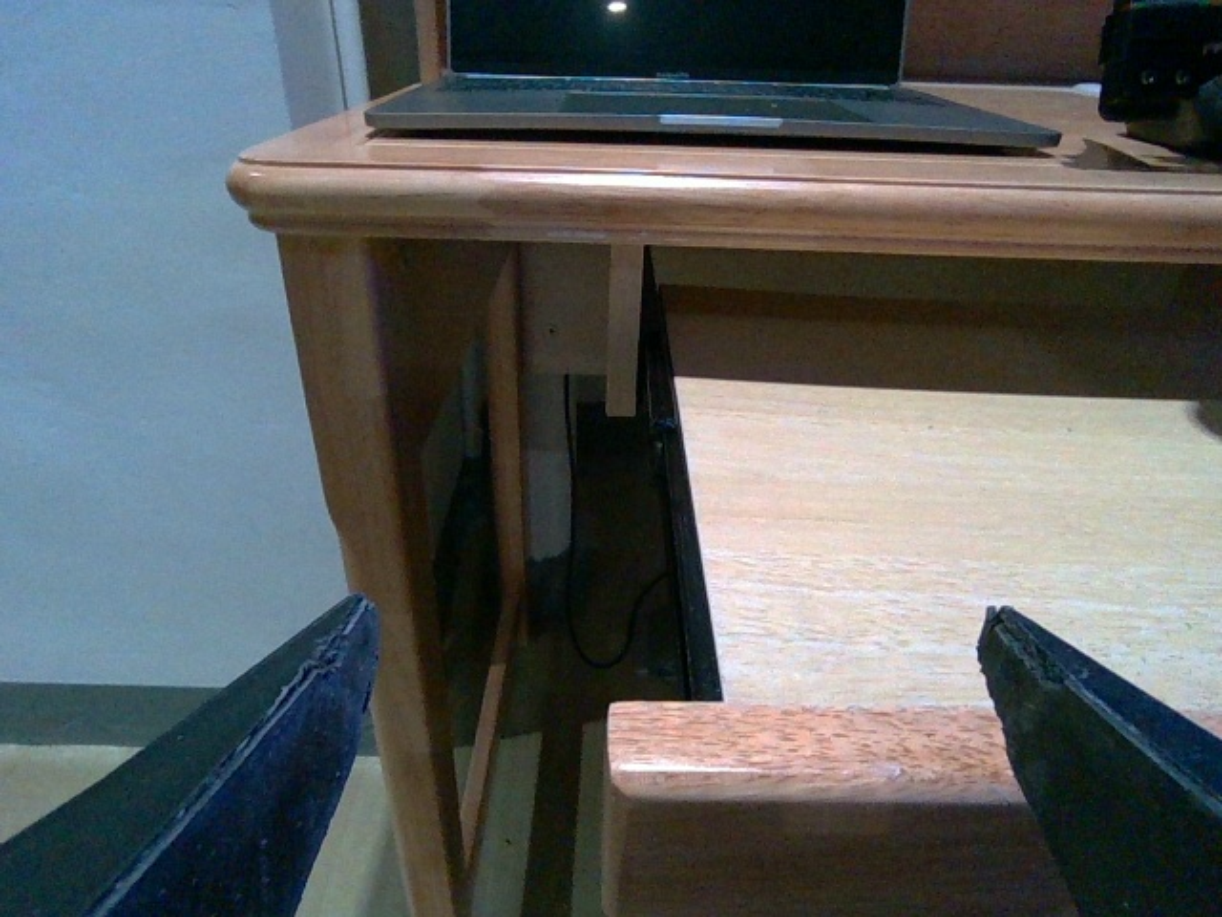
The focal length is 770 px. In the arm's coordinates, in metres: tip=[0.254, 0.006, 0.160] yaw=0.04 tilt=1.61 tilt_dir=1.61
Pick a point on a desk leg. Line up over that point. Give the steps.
Desk leg: pixel (388, 314)
Where the gripper would land: (650, 915)
Error right in the image ≈ -0.103 m
Error up in the image ≈ 0.236 m
Image right, in the arm's axes = (cos(yaw), sin(yaw)) = (cos(0.04), sin(0.04)) = (0.999, 0.040)
Image up, in the arm's axes = (-sin(yaw), cos(yaw)) = (-0.040, 0.999)
Move = error right × image right + error up × image up = -0.103 × (0.999, 0.040) + 0.236 × (-0.040, 0.999) = (-0.112, 0.232) m
Target = tip + move = (0.254, 0.006) + (-0.112, 0.232) = (0.142, 0.238) m
Distance to move = √((-0.112)² + 0.232²) = 0.258 m
Lined up to begin with (within 0.02 m)? 0.258 ≥ 0.02, so no
